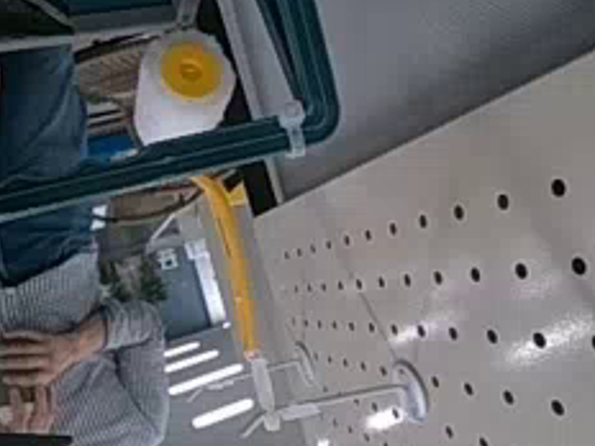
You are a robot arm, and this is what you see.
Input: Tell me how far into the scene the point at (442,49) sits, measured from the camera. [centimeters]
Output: Approximately 27.7 centimeters.
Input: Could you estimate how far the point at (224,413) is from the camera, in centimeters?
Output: Estimated at 399.3 centimeters.
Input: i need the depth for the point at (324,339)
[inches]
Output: It's 16.9 inches away.
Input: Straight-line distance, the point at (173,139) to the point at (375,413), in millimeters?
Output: That's roughly 272 millimeters.
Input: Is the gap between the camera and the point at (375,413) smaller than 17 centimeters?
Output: No
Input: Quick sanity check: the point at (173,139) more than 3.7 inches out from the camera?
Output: Yes
